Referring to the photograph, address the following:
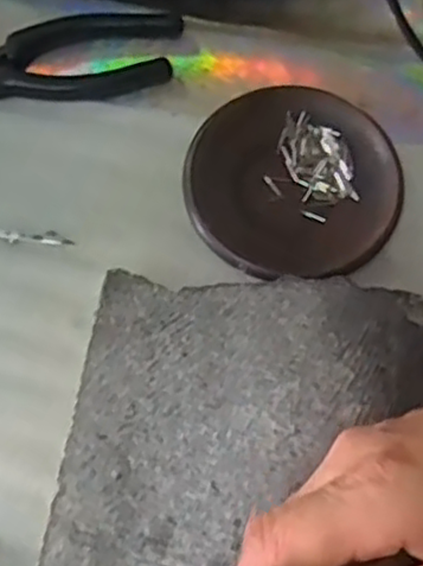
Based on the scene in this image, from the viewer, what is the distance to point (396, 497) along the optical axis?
23.6 centimetres

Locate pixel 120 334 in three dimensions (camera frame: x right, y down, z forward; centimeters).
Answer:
(-4.0, 2.2, 34.0)

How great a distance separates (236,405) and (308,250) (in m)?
0.11

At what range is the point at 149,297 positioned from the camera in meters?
0.35

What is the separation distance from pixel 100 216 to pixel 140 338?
0.10m

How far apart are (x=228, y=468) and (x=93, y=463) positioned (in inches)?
2.19

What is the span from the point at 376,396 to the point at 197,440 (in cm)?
7.8

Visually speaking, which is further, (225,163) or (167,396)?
(225,163)

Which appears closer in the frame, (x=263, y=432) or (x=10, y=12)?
(x=263, y=432)

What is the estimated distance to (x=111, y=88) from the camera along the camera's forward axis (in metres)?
0.45

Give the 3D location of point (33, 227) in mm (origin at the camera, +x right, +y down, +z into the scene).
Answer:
(-96, -30, 411)

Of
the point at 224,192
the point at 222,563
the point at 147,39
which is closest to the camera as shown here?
the point at 222,563

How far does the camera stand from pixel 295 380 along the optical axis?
33.8 centimetres

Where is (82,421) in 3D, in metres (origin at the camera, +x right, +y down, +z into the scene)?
(-0.055, 0.058, 0.327)

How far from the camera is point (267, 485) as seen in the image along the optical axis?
0.32m

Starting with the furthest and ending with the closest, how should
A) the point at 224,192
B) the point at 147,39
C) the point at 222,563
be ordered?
1. the point at 147,39
2. the point at 224,192
3. the point at 222,563

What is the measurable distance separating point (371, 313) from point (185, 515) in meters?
0.12

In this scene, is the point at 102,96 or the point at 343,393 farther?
the point at 102,96

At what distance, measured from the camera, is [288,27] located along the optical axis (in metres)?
0.48

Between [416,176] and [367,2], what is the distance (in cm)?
14.2

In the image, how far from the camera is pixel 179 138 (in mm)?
439

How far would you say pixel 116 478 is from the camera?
32.0 centimetres

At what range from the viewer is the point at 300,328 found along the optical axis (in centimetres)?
34.5
